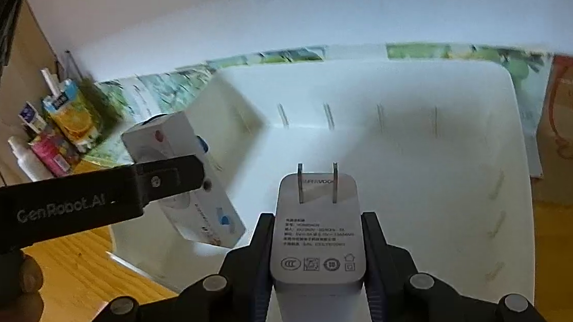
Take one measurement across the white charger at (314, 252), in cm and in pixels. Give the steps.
True size: about 3.0 cm
Endpoints: (271, 252), (364, 252)
Size in pixels = 364 - 271 = 93 px
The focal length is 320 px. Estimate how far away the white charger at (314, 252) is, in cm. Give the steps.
Depth = focal length * true size / size in pixels = 320 * 3.0 / 93 = 10.3 cm
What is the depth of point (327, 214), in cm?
10.3
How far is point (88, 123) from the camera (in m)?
0.48
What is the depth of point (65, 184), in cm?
7.7
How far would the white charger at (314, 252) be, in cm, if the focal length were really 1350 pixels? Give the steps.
Depth = focal length * true size / size in pixels = 1350 * 3.0 / 93 = 43.5 cm
